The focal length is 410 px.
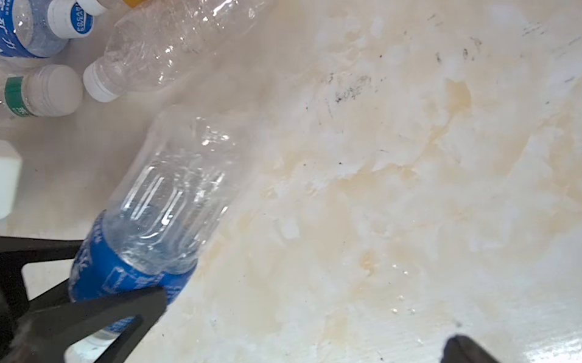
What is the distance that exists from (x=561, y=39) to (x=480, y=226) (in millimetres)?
110

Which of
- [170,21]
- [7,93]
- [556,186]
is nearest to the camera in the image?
[556,186]

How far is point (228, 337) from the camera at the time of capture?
316 millimetres

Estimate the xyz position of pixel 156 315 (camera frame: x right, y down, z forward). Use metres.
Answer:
(-0.076, 0.069, 0.231)

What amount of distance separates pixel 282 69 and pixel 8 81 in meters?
0.229

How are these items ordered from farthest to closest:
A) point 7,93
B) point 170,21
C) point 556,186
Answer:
point 7,93, point 170,21, point 556,186

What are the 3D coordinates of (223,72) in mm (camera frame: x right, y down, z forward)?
(-53, -80, 304)

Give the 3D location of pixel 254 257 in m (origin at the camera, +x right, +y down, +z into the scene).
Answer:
(-0.029, 0.050, 0.307)

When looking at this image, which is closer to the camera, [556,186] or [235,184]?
[556,186]

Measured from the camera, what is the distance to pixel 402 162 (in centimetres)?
27.3

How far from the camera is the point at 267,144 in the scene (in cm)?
29.7

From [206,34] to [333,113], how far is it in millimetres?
105

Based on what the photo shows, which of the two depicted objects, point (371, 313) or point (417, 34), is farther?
point (371, 313)

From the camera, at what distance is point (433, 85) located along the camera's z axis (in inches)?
10.38

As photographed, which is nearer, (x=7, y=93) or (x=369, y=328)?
(x=369, y=328)

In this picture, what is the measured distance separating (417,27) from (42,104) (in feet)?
0.947

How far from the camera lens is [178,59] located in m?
0.293

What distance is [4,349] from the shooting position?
186 millimetres

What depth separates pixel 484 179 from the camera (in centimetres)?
26.1

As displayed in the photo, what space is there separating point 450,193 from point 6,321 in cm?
25.0

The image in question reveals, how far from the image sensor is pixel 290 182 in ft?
0.967

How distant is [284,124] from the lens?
11.52 inches

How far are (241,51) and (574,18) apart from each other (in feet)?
0.669
